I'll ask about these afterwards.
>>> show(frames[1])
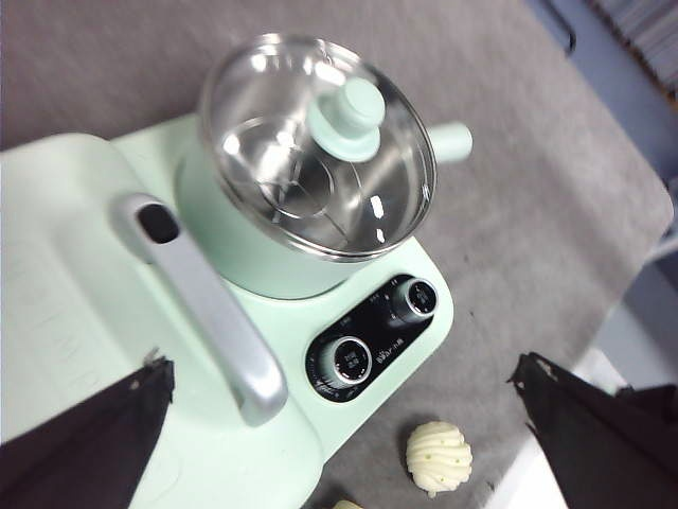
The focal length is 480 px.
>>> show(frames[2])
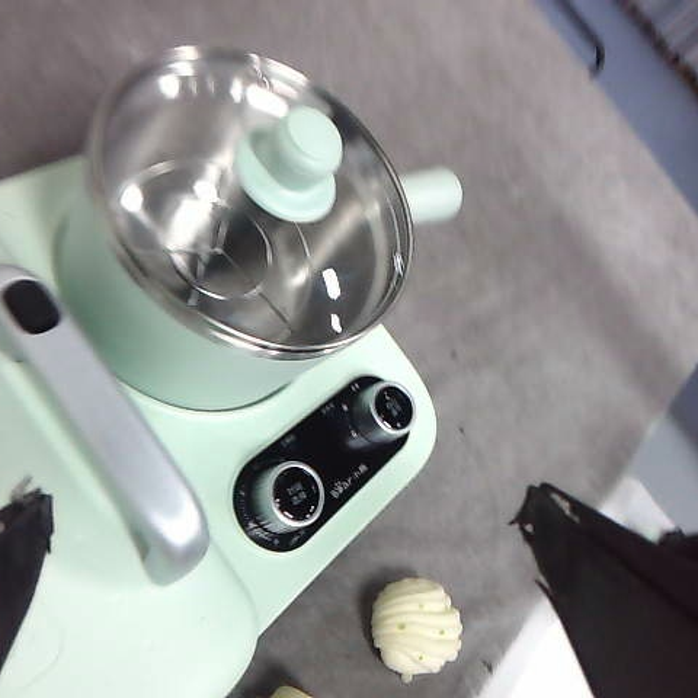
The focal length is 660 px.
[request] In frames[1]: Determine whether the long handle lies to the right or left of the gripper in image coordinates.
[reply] left
